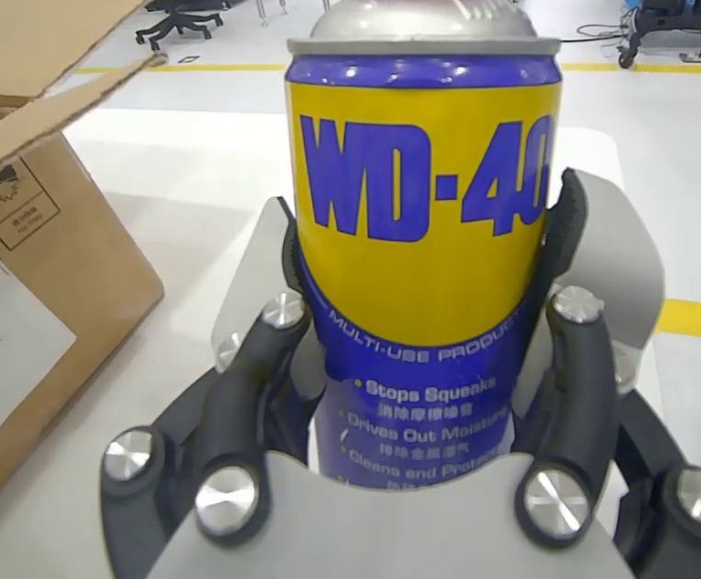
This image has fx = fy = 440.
Q: Which has more distance from the camera: pixel (20, 425) or pixel (480, 389)?
A: Pixel (20, 425)
Q: For my depth test, please say which of the spray can at (425, 148) and pixel (271, 127) is the farther object.
A: Pixel (271, 127)
Q: camera to pixel (617, 296) distance pls
A: 8.0 centimeters
Q: Is it the case that pixel (64, 542) is closer to the camera than pixel (509, 468)?
A: No
Q: I'd like the distance from the camera to pixel (416, 191).
A: 7.9 centimeters
Q: How far off is the spray can at (425, 148) from pixel (617, 296)?
A: 4.7 centimeters
Q: What is the Euclidean distance between pixel (480, 389) and pixel (509, 468)?
A: 3.8 centimeters
